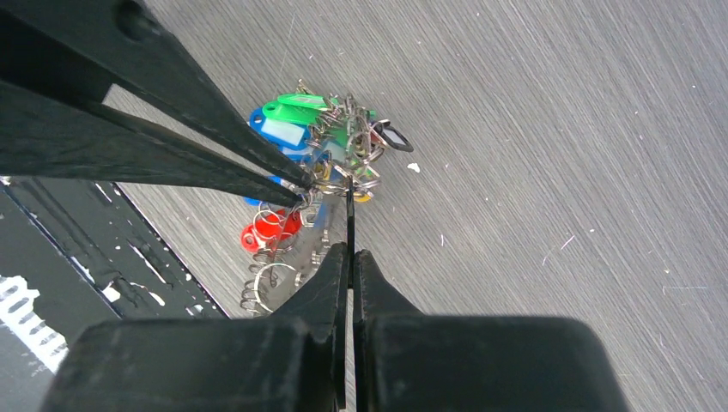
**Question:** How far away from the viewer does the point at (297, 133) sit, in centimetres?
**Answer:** 27.1 cm.

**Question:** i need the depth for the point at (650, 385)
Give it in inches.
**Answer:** 13.7 in.

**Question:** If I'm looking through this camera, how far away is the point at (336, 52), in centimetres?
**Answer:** 28.4 cm.

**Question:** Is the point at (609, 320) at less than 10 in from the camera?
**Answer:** No.

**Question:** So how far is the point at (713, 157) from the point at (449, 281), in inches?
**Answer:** 10.5 in.

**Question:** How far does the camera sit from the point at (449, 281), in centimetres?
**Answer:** 31.4 cm.

